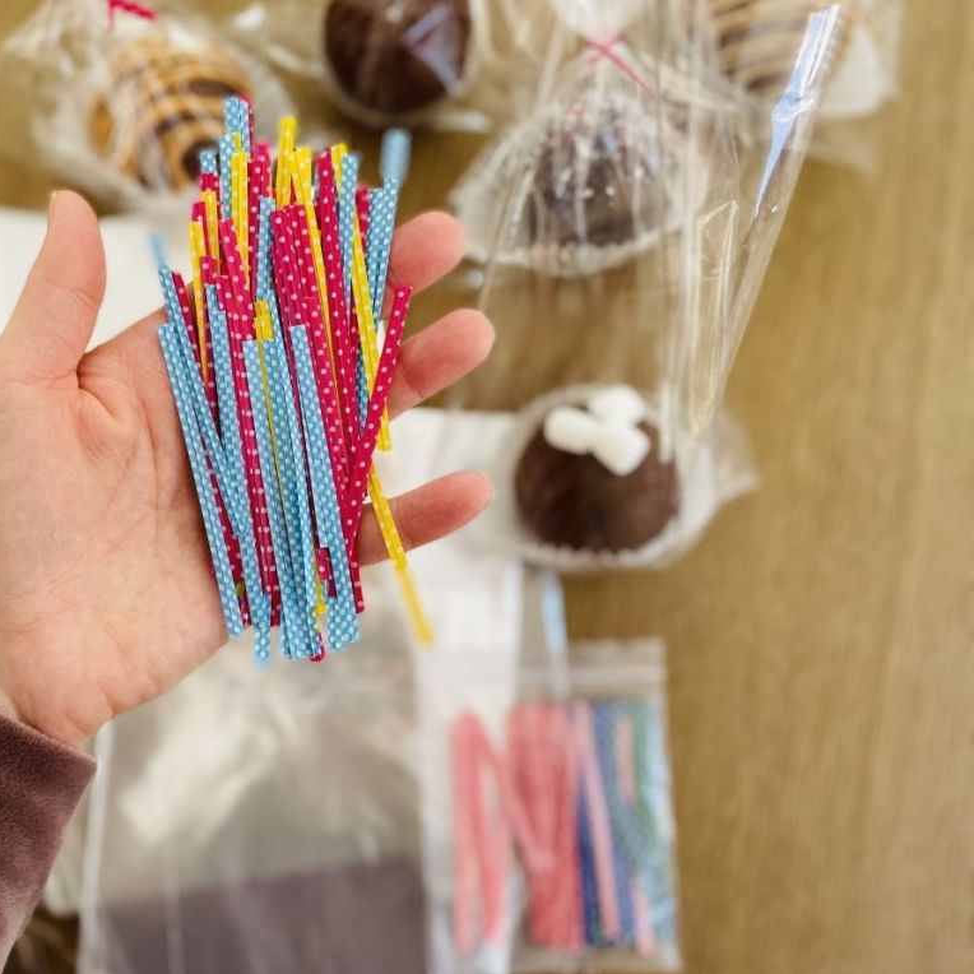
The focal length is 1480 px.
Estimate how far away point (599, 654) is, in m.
0.446
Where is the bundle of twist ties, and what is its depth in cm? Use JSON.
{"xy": [287, 376], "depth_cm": 35.5}
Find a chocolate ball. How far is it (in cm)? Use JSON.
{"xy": [594, 497], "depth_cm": 41.5}
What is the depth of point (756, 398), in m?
0.457
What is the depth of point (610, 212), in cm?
41.1
